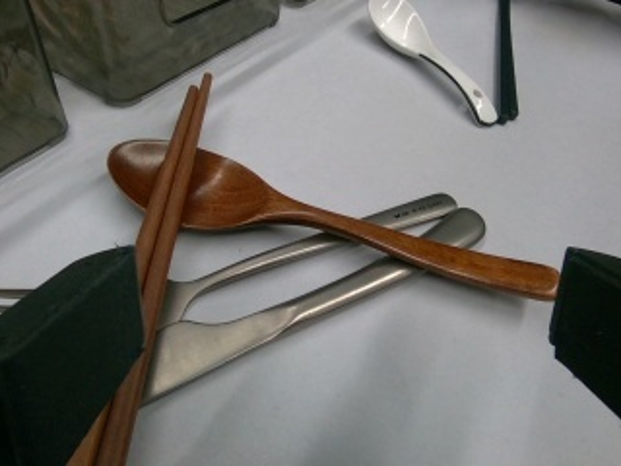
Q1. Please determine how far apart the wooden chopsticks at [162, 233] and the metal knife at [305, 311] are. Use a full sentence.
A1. Measured point to point, the wooden chopsticks at [162, 233] and the metal knife at [305, 311] are 5.8 cm apart.

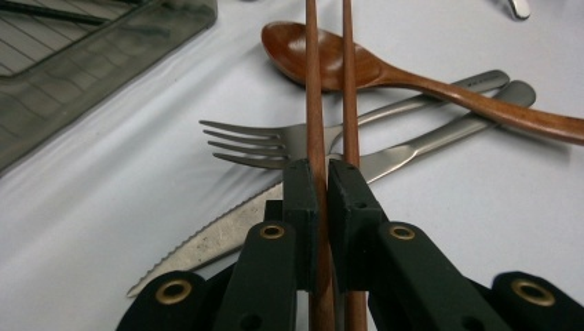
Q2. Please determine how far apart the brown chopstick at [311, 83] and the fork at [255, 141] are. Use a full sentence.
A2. Measured point to point, the brown chopstick at [311, 83] and the fork at [255, 141] are 3.7 cm apart.

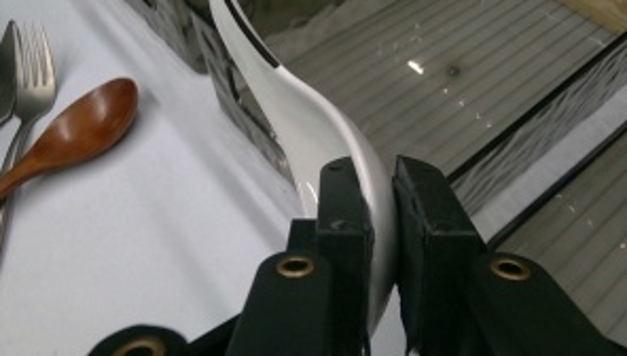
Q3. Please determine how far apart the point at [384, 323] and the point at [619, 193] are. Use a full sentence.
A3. Measured point to point, the point at [384, 323] and the point at [619, 193] are 14.1 cm apart.

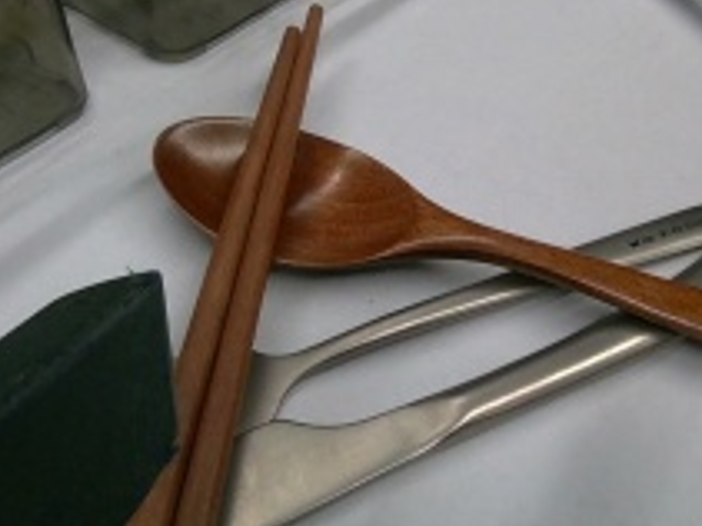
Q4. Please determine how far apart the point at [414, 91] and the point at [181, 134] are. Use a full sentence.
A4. Measured point to point, the point at [414, 91] and the point at [181, 134] are 7.8 cm apart.

